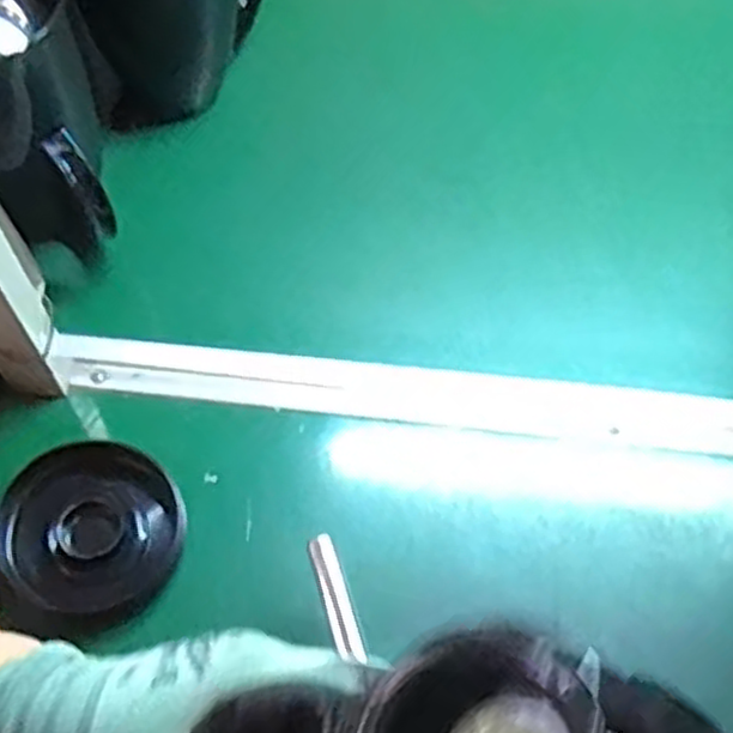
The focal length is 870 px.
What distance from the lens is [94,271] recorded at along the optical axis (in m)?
0.713

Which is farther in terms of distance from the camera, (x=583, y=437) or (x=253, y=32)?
(x=253, y=32)

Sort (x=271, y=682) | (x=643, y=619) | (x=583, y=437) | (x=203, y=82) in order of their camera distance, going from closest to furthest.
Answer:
(x=271, y=682) → (x=643, y=619) → (x=583, y=437) → (x=203, y=82)

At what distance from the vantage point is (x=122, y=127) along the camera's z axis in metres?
0.793

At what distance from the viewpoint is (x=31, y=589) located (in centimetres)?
55.9

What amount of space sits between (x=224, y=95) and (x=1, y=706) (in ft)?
2.078

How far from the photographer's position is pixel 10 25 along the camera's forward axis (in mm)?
622

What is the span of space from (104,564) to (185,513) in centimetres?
6.4

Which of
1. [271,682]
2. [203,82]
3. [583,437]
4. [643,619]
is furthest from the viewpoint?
[203,82]

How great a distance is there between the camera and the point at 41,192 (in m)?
0.713

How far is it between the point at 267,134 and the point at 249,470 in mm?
336

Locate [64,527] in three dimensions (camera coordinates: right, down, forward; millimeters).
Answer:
(-204, 111, 576)

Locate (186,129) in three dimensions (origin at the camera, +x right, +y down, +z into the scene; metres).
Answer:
(-0.156, -0.196, 0.806)

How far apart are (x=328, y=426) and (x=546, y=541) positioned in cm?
17.8

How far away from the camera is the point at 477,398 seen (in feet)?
2.131

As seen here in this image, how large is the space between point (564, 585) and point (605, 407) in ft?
0.464

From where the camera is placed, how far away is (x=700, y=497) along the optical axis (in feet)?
2.029

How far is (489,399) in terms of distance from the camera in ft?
2.126

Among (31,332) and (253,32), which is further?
(253,32)

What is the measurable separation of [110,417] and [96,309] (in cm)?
10.6

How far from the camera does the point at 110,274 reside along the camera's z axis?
0.719 meters

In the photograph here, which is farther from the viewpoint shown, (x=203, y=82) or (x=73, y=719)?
(x=203, y=82)

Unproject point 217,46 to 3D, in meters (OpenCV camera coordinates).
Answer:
(-0.121, -0.249, 0.763)
